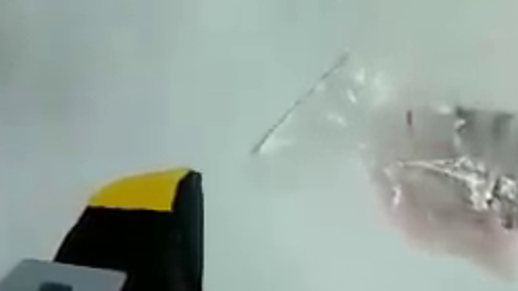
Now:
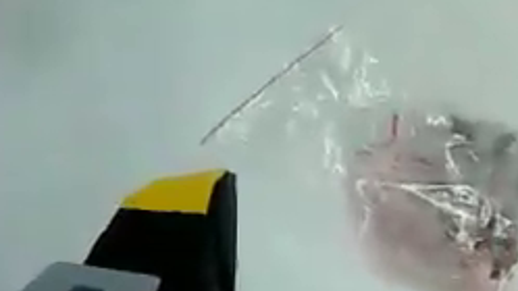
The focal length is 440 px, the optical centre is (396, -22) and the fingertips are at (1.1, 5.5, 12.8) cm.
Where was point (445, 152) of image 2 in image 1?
[453, 134]
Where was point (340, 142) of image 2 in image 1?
[368, 140]
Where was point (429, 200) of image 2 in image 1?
[445, 172]
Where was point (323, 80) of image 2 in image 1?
[347, 93]
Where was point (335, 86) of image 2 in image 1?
[356, 96]
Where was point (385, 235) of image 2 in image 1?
[414, 205]
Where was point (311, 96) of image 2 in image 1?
[337, 107]
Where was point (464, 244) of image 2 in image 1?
[478, 203]
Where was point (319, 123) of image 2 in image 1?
[348, 127]
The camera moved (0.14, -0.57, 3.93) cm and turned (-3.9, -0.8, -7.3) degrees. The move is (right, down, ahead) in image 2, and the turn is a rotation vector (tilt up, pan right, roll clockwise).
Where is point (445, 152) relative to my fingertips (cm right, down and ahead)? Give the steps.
Match in image 1: (453, 134)
Lens distortion: large, but it mostly cancels out here
With the camera's turn undone = (453, 134) rotated by (3.9, 0.8, 7.3) degrees = (440, 108)
Shift in y = 108 − 152 = -44 px
Pixels from centre = 108 − (-22) = 130 px
Depth = (focal length × move down − pixels from centre × move ahead) / shift = (440 × (-0.57) − 130 × 3.93) / (-44) = (-250.8 − 510.9) / (-44) = -761.7 / (-44) = 17.3 cm
Right of the camera ≈ 2.0 cm
Down from the camera ≈ 7.3 cm
From the fingertips = (right, down, depth) − fingertips = (2.0, 7.3, 17.3) − (1.1, 5.5, 12.8) = (0.9, 1.8, 4.5) cm
Would closing now pinch that exact spot? no
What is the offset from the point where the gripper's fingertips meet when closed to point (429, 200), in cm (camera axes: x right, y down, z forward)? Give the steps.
Match in image 1: (445, 172)
Lens distortion: large, but it mostly cancels out here
With the camera's turn undone = (445, 172) rotated by (3.9, 0.8, 7.3) degrees = (427, 142)
Shift in y = 142 − 200 = -58 px
Pixels from centre = 142 − (-22) = 164 px
Depth = (focal length × move down − pixels from centre × move ahead) / shift = (440 × (-0.57) − 164 × 3.93) / (-58) = (-250.8 − 644.52) / (-58) = -895.32 / (-58) = 15.4 cm
Right of the camera ≈ 1.3 cm
Down from the camera ≈ 8.6 cm
From the fingertips = (right, down, depth) − fingertips = (1.3, 8.6, 15.4) − (1.1, 5.5, 12.8) = (0.2, 3.1, 2.6) cm
Would closing now pinch that exact spot? no
